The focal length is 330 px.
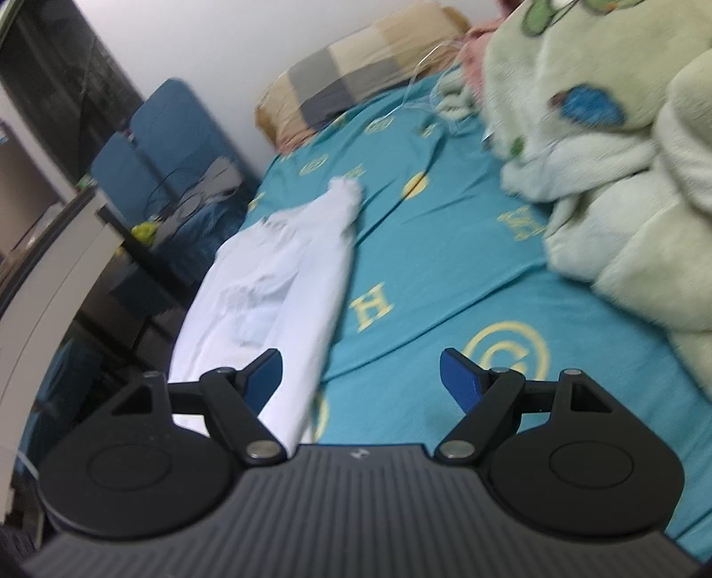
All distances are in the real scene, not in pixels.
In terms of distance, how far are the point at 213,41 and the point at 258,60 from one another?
0.221 m

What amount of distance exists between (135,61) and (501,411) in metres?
1.673

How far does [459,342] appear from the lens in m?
0.280

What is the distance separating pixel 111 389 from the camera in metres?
1.431

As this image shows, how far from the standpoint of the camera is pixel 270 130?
1092mm

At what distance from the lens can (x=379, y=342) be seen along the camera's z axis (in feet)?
1.056

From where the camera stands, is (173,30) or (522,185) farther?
(173,30)

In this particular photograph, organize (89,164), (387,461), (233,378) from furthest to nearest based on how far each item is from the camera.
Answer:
(89,164)
(233,378)
(387,461)

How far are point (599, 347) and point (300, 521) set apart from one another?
0.903 ft

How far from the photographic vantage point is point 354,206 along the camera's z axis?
48.7cm

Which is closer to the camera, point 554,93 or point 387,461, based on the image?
point 387,461

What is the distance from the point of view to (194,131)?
1.185 metres

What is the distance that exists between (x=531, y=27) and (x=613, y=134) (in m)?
0.176

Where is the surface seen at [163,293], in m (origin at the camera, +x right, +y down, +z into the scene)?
(-0.803, 0.068, 1.168)

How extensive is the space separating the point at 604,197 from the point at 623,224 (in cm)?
2.8

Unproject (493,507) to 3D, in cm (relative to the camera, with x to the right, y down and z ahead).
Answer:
(2.1, 3.8, 4.1)

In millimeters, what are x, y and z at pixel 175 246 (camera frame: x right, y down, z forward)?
(-689, -110, 1083)

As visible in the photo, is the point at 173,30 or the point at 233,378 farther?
the point at 173,30

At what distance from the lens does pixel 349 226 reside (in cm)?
46.7

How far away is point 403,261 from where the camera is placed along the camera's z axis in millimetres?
385

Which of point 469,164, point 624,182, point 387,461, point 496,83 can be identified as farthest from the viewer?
point 469,164

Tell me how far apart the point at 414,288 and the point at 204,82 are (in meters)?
1.312

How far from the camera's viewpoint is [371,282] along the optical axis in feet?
1.276
